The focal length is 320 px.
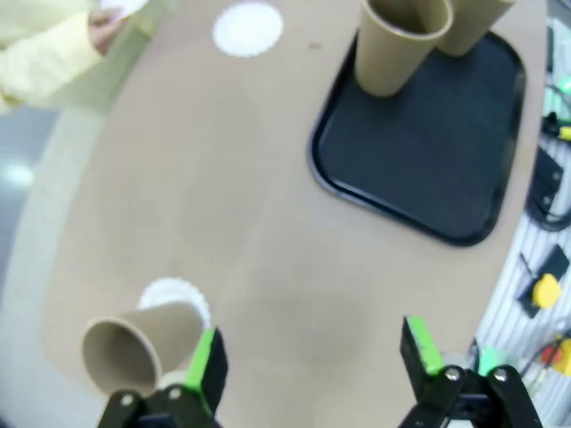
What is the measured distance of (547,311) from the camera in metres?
0.491

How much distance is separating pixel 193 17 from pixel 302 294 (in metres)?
0.429

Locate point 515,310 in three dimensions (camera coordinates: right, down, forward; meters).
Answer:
(0.441, 0.174, 0.497)

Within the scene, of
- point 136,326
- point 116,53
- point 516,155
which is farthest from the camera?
point 116,53

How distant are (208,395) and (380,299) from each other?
1.039 feet

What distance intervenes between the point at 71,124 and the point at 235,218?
1.451 meters

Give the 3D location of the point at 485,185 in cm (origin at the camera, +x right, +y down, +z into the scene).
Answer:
(26.6, -4.4, 37.4)

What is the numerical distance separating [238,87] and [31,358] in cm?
181.7

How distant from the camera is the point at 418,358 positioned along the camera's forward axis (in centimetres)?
10.2

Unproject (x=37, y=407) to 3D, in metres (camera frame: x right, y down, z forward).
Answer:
(-1.395, 1.063, 1.234)

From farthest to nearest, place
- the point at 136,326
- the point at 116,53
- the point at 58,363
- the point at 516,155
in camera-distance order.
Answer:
the point at 116,53, the point at 58,363, the point at 516,155, the point at 136,326

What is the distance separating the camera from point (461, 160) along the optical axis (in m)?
0.379

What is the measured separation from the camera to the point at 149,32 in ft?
1.711

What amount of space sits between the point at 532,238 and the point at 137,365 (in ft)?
2.222

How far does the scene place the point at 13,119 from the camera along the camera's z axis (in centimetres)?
130.3

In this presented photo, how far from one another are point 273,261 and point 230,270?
0.178 feet

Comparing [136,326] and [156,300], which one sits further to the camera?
[156,300]

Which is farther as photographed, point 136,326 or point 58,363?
point 58,363

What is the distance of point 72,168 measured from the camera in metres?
1.322

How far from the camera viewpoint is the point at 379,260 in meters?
0.383

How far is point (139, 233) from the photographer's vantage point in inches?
15.98

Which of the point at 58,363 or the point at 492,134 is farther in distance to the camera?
the point at 58,363

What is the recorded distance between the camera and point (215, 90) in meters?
0.407
